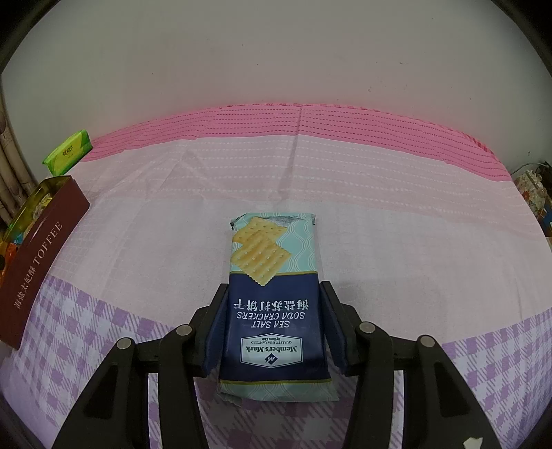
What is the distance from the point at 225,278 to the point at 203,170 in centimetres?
13.6

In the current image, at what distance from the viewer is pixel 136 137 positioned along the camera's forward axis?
0.321 m

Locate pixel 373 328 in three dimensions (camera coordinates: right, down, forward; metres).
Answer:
(0.040, 0.038, 0.074)

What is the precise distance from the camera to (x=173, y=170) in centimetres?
22.4

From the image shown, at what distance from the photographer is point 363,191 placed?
0.186 m

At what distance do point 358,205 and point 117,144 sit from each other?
1.509 feet

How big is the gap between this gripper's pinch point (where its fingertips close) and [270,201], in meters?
0.082

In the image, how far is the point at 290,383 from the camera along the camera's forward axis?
0.080 metres

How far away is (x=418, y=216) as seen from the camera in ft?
0.539

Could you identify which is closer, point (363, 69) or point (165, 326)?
point (165, 326)

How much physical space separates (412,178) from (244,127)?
0.241 metres

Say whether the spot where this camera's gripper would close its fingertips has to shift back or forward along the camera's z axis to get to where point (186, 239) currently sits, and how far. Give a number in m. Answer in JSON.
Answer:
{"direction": "forward", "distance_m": 0.028}

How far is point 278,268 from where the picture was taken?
12.0cm

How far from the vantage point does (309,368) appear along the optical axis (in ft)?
0.275

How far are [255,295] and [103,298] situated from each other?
0.419ft

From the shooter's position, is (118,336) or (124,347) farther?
(118,336)

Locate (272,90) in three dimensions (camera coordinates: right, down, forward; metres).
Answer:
(-0.006, -0.274, 0.337)

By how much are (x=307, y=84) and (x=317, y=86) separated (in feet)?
0.058

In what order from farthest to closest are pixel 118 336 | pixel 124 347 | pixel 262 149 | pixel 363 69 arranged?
pixel 363 69, pixel 262 149, pixel 118 336, pixel 124 347

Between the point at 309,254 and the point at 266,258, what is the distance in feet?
0.084

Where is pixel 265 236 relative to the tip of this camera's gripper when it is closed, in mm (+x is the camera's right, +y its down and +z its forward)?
(-7, -36, 4)

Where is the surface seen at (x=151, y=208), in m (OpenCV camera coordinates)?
(-0.121, -0.026, 0.183)

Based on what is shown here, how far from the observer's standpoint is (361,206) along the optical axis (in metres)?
0.173

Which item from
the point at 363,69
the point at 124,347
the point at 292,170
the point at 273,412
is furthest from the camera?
the point at 363,69

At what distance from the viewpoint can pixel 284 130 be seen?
27.1 cm

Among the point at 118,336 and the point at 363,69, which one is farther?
the point at 363,69

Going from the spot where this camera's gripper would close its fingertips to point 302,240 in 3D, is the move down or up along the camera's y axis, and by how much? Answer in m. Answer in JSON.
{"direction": "up", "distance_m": 0.033}
